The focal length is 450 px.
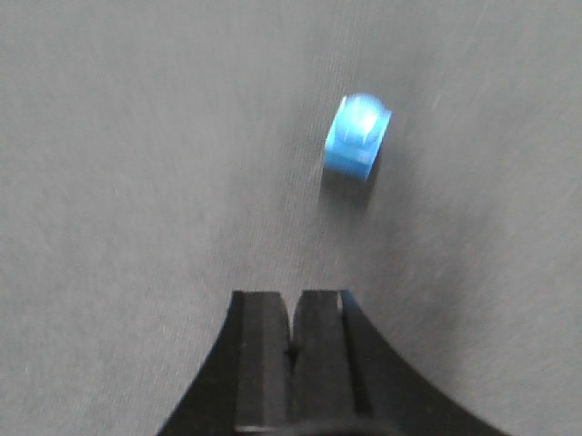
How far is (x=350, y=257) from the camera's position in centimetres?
28.8

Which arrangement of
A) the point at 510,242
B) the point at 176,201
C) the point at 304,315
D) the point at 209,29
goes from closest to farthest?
the point at 304,315, the point at 510,242, the point at 176,201, the point at 209,29

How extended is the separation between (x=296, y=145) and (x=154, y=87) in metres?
0.114

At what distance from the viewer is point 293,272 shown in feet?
0.948

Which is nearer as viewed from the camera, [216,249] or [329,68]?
[216,249]

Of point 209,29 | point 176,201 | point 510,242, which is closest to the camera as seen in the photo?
point 510,242

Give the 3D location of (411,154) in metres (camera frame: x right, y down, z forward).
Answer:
(0.081, -0.033, 0.300)

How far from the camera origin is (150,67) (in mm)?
333

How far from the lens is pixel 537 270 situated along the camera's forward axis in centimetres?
27.6

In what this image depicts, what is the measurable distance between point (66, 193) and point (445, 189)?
0.842ft

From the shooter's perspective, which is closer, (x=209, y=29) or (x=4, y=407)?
(x=4, y=407)

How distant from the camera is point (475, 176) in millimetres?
292

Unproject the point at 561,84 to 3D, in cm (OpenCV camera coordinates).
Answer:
(18.1, -8.0, 30.2)

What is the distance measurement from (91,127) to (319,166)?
16.7 cm

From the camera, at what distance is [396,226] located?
29.0 cm

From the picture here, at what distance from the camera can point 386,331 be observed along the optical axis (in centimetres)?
27.6

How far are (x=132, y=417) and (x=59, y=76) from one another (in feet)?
0.806

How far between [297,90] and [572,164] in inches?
7.30

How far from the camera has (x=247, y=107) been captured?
1.047 ft

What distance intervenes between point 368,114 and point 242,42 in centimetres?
13.1

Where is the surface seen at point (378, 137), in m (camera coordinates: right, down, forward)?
(0.052, -0.039, 0.262)

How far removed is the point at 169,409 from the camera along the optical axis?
0.910 ft
